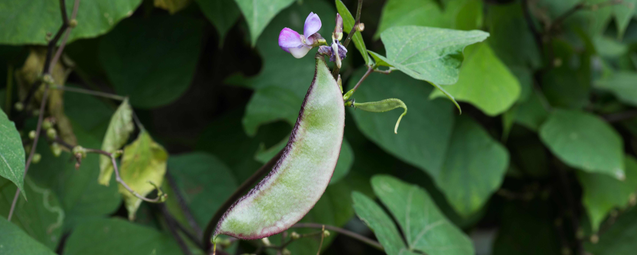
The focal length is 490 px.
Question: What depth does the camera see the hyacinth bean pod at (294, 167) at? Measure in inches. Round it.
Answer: 8 inches

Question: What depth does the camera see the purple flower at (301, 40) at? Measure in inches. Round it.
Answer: 8 inches

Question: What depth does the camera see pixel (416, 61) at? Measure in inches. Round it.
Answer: 11 inches

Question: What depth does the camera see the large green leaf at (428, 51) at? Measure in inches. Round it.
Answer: 11 inches

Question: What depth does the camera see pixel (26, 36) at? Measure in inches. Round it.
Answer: 15 inches

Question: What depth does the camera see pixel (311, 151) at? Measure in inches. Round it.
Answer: 8 inches

